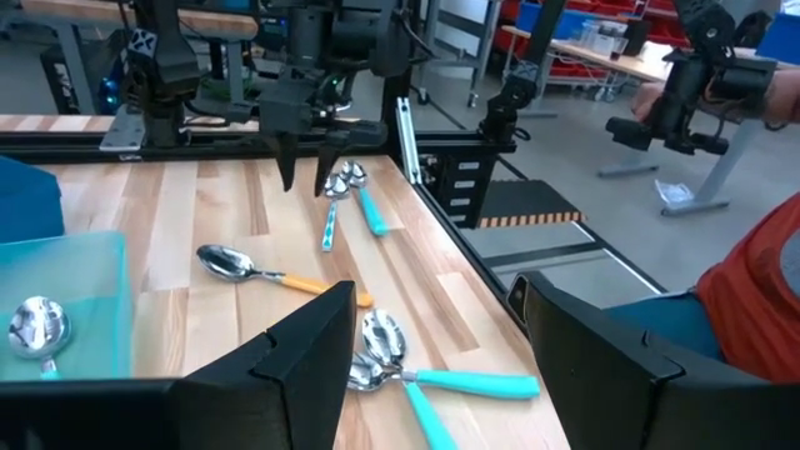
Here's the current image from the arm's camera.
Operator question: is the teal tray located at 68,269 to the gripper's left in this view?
yes
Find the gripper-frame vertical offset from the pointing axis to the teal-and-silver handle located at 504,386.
down by 19.3 cm
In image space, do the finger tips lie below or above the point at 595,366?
above
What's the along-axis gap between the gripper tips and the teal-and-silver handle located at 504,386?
roughly 18.7 cm
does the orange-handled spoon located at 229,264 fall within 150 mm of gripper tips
no
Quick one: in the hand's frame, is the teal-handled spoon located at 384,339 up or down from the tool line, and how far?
down by 16.4 cm
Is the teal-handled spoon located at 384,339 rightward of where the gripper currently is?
no
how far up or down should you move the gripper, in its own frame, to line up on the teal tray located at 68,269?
down by 10.3 cm
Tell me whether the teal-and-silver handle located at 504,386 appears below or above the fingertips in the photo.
below
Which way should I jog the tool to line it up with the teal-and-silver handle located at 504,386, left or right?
right
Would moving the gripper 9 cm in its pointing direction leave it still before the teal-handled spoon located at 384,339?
yes
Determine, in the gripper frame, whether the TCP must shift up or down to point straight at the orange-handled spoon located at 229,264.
down
